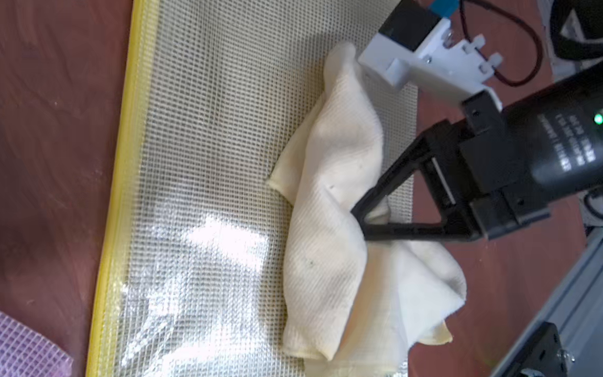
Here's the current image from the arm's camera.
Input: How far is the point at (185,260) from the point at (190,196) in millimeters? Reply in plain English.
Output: In the real scene, the point at (185,260) and the point at (190,196) are separated by 33 mm, point to point.
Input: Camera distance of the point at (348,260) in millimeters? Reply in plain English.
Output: The range from the camera to the point at (348,260) is 212 mm.
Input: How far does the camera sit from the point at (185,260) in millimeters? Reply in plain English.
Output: In camera coordinates, the point at (185,260) has a depth of 188 mm.
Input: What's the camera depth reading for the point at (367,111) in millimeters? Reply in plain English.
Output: From where the picture was taken, the point at (367,111) is about 222 mm away.
